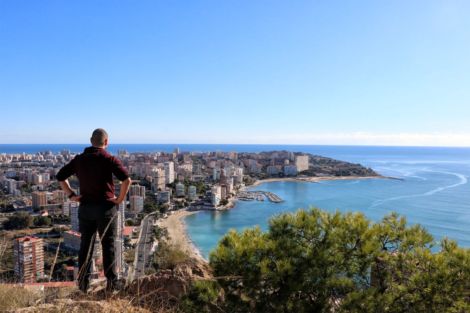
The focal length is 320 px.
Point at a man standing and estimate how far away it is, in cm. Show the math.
Position in the image: (96, 206)
Edge pixels: (94, 131), (108, 290)
Size in the image = √((108 - 94)² + (290 - 131)²) = 160 px
True size ≈ 175.2 cm
Depth = focal length × true size / size in the image = 320 × 175.2 / 160 = 350.4 cm
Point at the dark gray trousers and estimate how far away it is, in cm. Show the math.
Position in the image: (108, 238)
Edge pixels: (86, 291), (99, 203)
Size in the image = √((99 - 86)² + (291 - 203)²) = 89 px
True size ≈ 97.8 cm
Depth = focal length × true size / size in the image = 320 × 97.8 / 89 = 351.6 cm
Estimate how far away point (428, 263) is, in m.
4.199
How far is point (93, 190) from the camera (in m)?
3.485
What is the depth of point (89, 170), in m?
3.496
